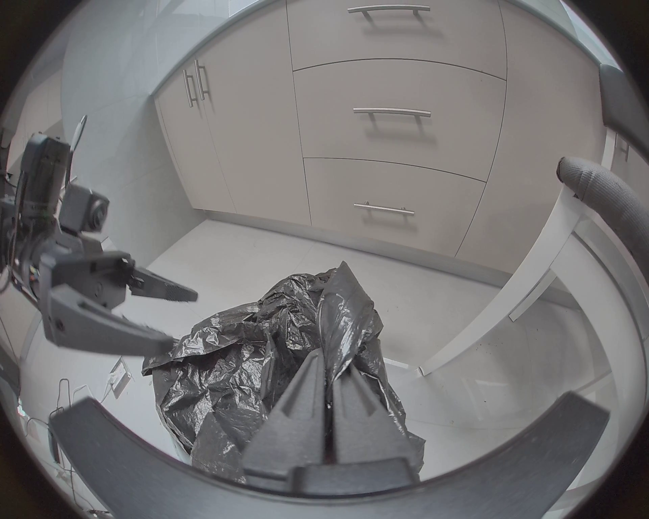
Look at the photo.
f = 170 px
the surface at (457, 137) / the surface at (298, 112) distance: 36.1 centimetres
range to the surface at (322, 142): 38.2 centimetres
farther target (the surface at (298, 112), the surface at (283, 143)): the surface at (283, 143)
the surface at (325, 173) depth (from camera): 43.8 centimetres
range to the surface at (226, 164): 54.4 centimetres
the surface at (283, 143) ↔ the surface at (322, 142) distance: 11.9 centimetres
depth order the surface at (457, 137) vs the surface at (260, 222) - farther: the surface at (260, 222)
